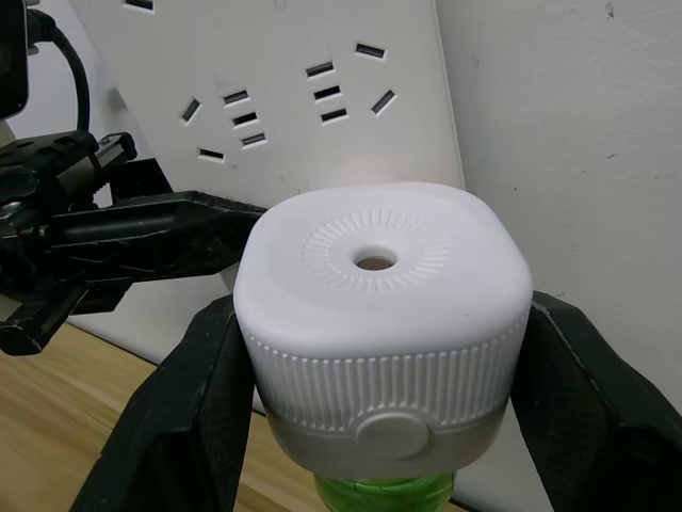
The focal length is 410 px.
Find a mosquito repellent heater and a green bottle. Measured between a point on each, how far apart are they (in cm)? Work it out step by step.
Mosquito repellent heater: at (382, 321), depth ≈ 6.7 cm
Green bottle: at (384, 495), depth ≈ 9.3 cm
Difference across the image ≈ 4.5 cm
Depth difference = 9.3 - 6.7 = 2.6 cm
Distance = √(difference across the image² + depth difference²) = √(4.5² + 2.6²) = 5.2 cm
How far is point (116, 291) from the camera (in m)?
0.142
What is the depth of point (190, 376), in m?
0.065
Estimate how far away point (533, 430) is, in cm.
7.9
